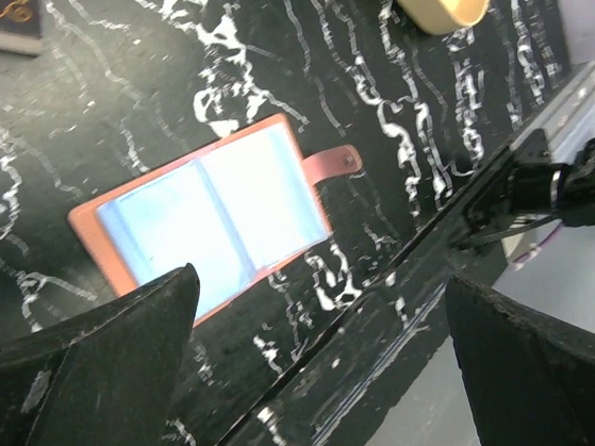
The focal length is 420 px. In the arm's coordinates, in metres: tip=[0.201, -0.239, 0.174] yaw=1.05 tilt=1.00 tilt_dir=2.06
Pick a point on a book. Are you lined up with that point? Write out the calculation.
Book: at (16, 22)
Spot straight below the gripper: (174, 237)
Gap right in the picture ≈ -0.078 m
Gap up in the picture ≈ 0.111 m
Picture right, in the arm's axes = (cos(yaw), sin(yaw)) = (cos(1.05), sin(1.05)) = (0.498, 0.867)
Picture up, in the arm's axes = (-sin(yaw), cos(yaw)) = (-0.867, 0.498)
Move = gap right × picture right + gap up × picture up = -0.078 × (0.498, 0.867) + 0.111 × (-0.867, 0.498) = (-0.135, -0.012) m
Target = tip + move = (0.201, -0.239) + (-0.135, -0.012) = (0.066, -0.251) m
Length of the move = √((-0.135)² + (-0.012)²) = 0.136 m
Lined up (within 0.02 m)? 0.136 ≥ 0.02, so no
